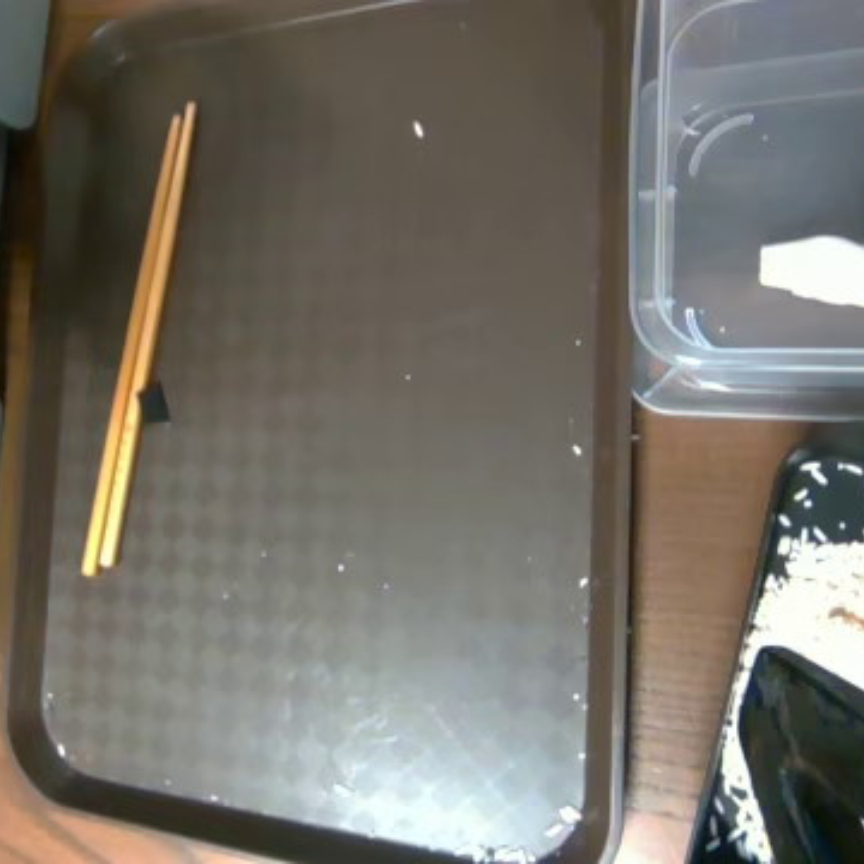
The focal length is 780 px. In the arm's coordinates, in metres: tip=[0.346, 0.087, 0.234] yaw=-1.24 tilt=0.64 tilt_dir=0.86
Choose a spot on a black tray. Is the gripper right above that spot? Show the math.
Black tray: at (320, 692)
Spot straight below the gripper: (559, 580)
Gap right in the image ≈ -0.105 m
Gap up in the image ≈ -0.053 m
Image right, in the arm's axes = (cos(yaw), sin(yaw)) = (cos(-1.24), sin(-1.24)) = (0.325, -0.946)
Image up, in the arm's axes = (-sin(yaw), cos(yaw)) = (0.946, 0.325)
Move = gap right × image right + gap up × image up = -0.105 × (0.325, -0.946) + (-0.053) × (0.946, 0.325) = (-0.084, 0.082) m
Target = tip + move = (0.346, 0.087) + (-0.084, 0.082) = (0.262, 0.169) m
Length of the move = √((-0.084)² + 0.082²) = 0.117 m
Lined up (within 0.02 m)? 0.117 ≥ 0.02, so no
